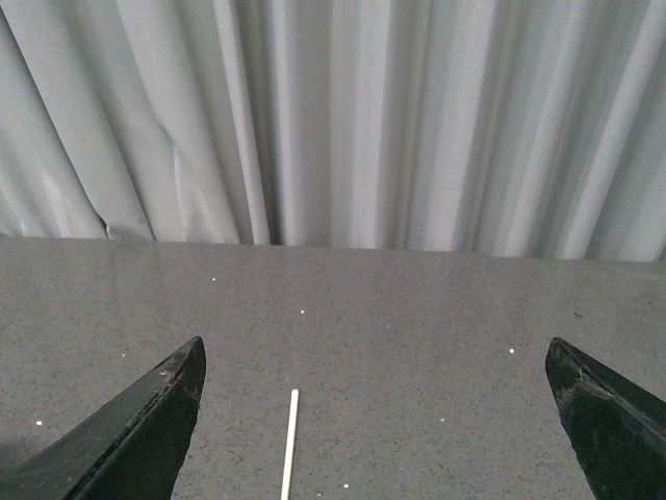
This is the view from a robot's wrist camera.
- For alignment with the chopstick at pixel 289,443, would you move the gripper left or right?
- left
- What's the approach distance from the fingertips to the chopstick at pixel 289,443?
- 17.4 cm
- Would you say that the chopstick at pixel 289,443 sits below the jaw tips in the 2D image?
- yes
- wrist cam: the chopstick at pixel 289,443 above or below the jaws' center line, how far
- down by 28.1 cm
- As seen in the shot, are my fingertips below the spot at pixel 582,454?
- no
